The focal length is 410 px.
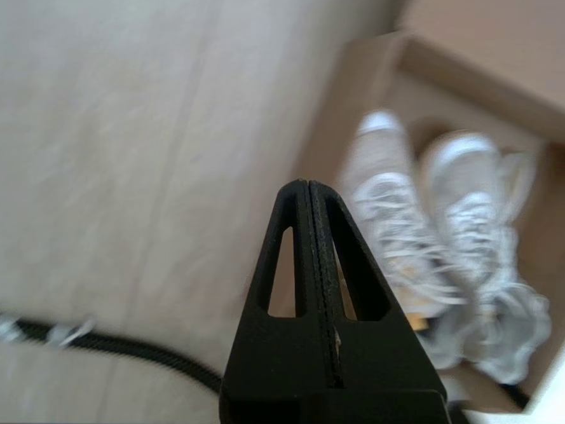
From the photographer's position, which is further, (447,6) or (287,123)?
(287,123)

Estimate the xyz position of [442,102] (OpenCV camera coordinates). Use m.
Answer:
(0.171, -0.118, 0.443)

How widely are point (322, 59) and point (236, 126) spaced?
0.111 m

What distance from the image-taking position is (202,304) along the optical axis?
487mm

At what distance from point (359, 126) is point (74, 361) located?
0.423m

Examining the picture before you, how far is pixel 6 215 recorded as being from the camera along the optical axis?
0.417 m

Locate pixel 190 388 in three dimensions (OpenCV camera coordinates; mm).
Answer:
(-117, 224, 520)

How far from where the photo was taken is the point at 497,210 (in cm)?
44.4

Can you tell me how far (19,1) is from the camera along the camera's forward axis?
0.354 m

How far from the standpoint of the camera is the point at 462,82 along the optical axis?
379mm

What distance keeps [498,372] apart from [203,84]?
43.0 centimetres

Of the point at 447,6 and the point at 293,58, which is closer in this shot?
the point at 447,6

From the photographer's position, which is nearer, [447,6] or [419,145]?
[447,6]

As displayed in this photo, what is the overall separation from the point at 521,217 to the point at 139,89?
0.465 meters

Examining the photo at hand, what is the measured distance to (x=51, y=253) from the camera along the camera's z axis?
438 millimetres

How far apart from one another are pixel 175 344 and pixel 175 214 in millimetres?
167

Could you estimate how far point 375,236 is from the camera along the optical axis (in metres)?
0.413

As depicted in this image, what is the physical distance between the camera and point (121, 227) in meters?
0.442

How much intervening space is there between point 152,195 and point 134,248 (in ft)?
0.212

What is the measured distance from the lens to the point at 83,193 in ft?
1.391

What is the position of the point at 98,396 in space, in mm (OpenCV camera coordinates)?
(-227, 229, 500)
